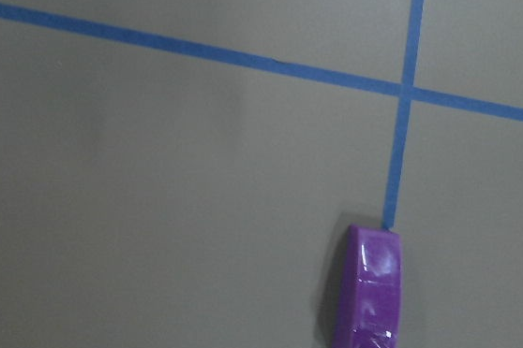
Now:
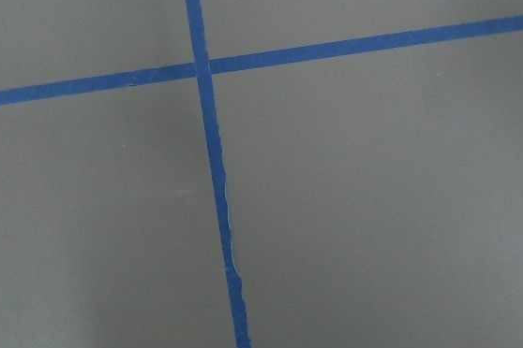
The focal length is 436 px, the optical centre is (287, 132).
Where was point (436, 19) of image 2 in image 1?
[83, 13]
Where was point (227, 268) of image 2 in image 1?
out of view
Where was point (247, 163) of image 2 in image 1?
out of view
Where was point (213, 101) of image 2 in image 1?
out of view
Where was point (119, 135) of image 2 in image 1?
out of view
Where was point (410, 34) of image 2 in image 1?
[51, 18]
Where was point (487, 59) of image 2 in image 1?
[121, 68]
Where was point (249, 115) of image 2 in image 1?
out of view
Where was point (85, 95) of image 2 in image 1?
out of view
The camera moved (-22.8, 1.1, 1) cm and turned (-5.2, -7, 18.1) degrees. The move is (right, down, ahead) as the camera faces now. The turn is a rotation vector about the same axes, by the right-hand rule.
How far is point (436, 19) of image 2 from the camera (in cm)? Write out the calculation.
In image 1: (83, 13)
Lens distortion: small
Without the rotation = (83, 13) rotated by (5.2, 7, -18.1) degrees = (109, 37)
Disparity in x = 109 - 436 = -327 px
Pixels from centre = 109 - 287 = -178 px
Depth = (focal length * move right - pixels from centre * move ahead) / disparity = (436 * (-22.8) - (-178) * 1) / (-327) = (-9940.8 - (-178)) / (-327) = -9762.8 / (-327) = 29.9 cm
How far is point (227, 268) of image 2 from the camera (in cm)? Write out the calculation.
In image 1: out of view, so can't triangulate
Depth by eye: about 29.8 cm
